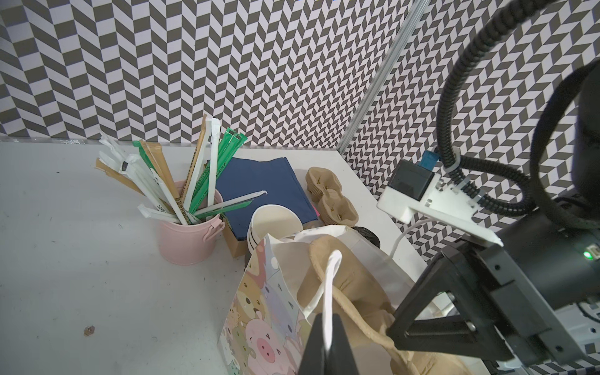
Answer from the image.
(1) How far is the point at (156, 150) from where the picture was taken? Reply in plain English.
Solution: The point at (156, 150) sits 23.3 centimetres from the camera.
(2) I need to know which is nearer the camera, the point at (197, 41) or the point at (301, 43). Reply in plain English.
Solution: The nearer to the camera, of the point at (197, 41) and the point at (301, 43), is the point at (197, 41).
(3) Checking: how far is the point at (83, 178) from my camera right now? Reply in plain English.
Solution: The camera sees the point at (83, 178) at a depth of 40.8 centimetres.
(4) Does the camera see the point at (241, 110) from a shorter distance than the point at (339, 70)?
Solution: yes
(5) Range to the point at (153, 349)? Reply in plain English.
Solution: The point at (153, 349) sits 29.9 centimetres from the camera.
